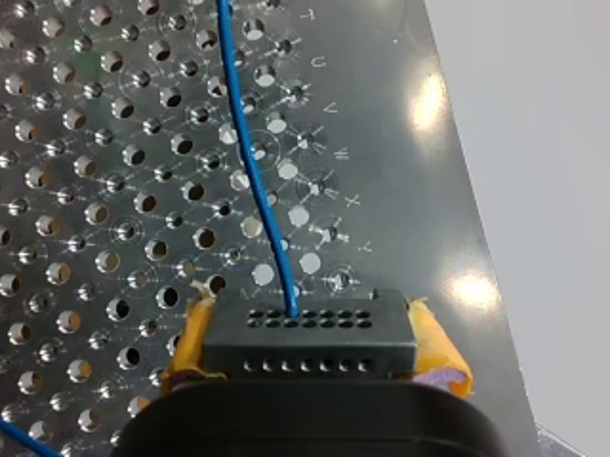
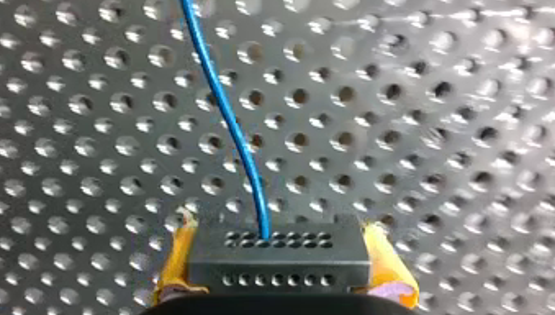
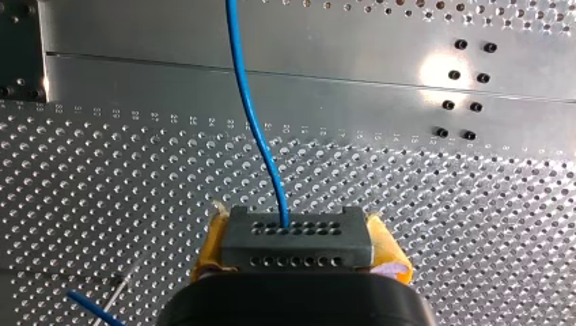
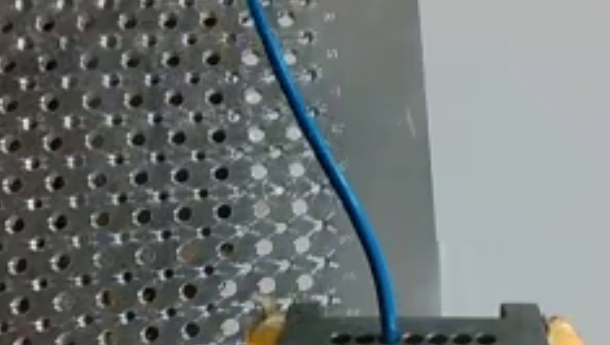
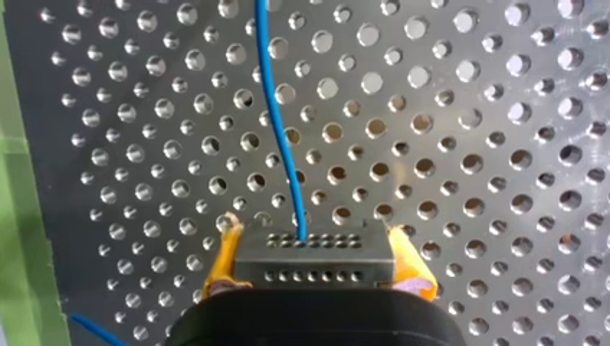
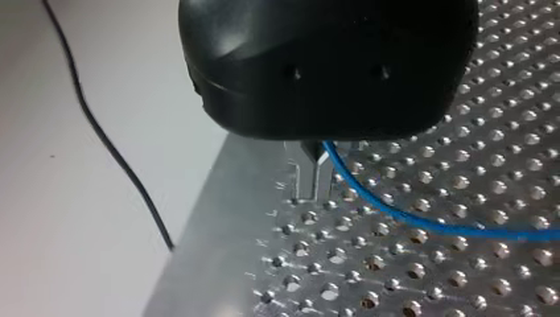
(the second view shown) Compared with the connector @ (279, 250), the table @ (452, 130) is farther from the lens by 3.6 inches.
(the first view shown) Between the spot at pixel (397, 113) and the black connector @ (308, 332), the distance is 5.9 inches.
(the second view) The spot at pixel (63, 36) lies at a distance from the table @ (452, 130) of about 6.9 inches.
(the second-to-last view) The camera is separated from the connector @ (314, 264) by 4.6 inches.
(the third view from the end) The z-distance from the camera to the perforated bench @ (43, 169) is 16.3 inches.
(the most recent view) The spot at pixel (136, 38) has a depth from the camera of 14.8 inches.
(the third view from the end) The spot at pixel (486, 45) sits 17.2 inches from the camera.
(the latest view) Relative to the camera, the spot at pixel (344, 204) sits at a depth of 9.2 inches.
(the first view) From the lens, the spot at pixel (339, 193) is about 9.3 inches away.
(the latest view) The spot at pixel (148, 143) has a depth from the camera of 11.5 inches.
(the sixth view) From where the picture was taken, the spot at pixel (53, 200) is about 10.8 inches away.
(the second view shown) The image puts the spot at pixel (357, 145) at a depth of 8.7 inches.
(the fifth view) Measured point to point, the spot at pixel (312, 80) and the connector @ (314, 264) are 4.1 inches apart.
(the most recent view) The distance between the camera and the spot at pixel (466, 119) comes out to 10.3 inches.
